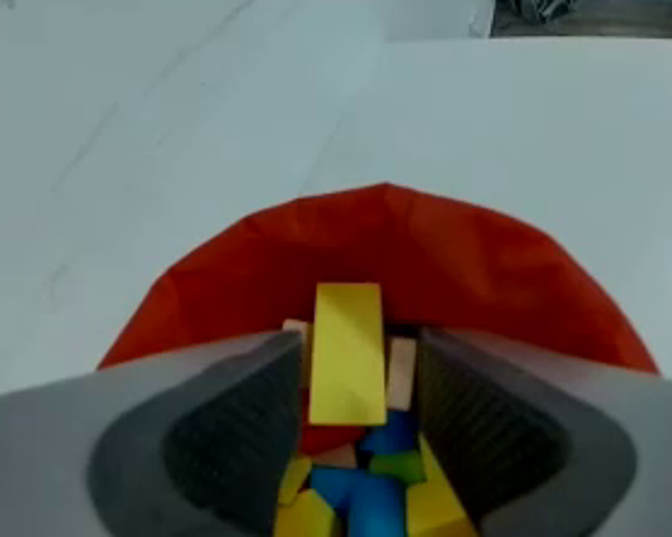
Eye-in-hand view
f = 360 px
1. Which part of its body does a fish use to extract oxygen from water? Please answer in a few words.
Its gills
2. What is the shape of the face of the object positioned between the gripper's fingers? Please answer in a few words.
An upright rectangle
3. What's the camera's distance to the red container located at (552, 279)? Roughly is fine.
approximately 0.10 m
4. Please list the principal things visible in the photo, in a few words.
Gripper fingers, coloured blocks, red container, white surface
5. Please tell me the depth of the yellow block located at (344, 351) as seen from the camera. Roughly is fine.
approximately 0.12 m
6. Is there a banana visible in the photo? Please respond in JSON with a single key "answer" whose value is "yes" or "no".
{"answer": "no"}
